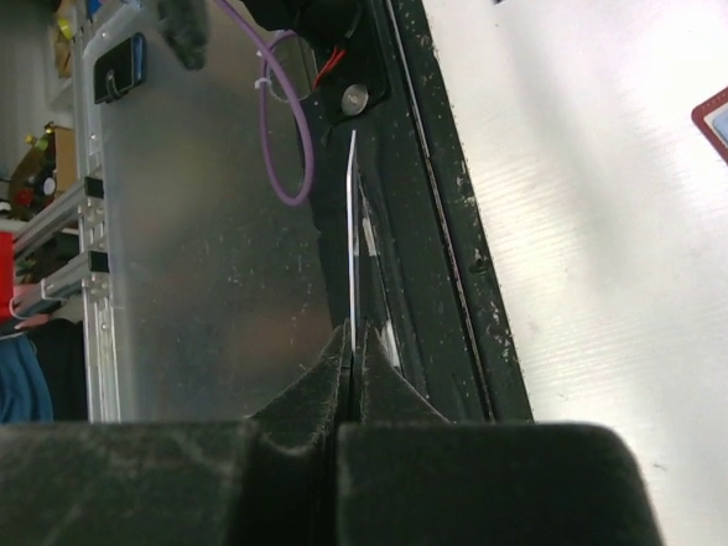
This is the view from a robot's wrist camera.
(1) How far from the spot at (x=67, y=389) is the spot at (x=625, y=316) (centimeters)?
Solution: About 89.7 cm.
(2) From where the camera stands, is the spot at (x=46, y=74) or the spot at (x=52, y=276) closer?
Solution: The spot at (x=52, y=276).
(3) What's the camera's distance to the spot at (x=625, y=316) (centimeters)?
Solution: About 30.5 cm.
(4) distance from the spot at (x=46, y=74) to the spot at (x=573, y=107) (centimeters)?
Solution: About 257.3 cm.
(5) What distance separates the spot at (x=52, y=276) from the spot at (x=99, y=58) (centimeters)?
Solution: About 33.9 cm.
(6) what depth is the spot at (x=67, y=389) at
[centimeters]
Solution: About 85.6 cm.
